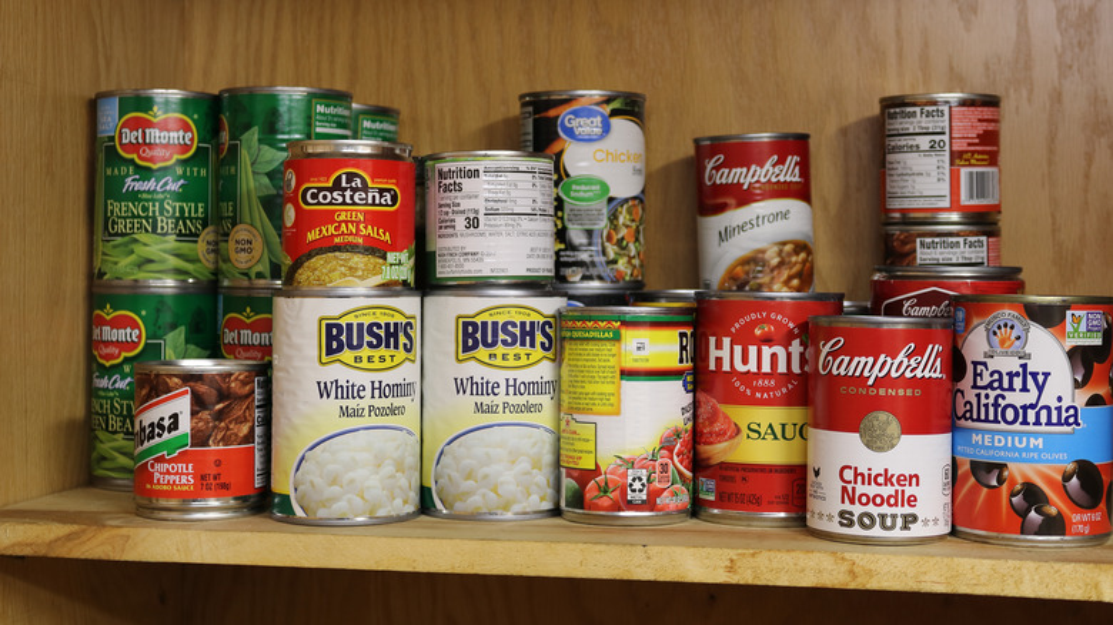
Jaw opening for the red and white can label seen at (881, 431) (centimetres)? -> I'd put it at 6.6 centimetres.
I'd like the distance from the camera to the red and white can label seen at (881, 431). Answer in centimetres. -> Its depth is about 83.4 centimetres.
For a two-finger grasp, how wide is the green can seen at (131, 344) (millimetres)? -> roughly 67 millimetres
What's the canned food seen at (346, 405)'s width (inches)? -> 2.9 inches wide.
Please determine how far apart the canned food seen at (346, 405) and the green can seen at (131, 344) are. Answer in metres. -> My estimate is 0.162 metres.
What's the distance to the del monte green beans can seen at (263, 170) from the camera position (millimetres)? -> 944 millimetres or so.
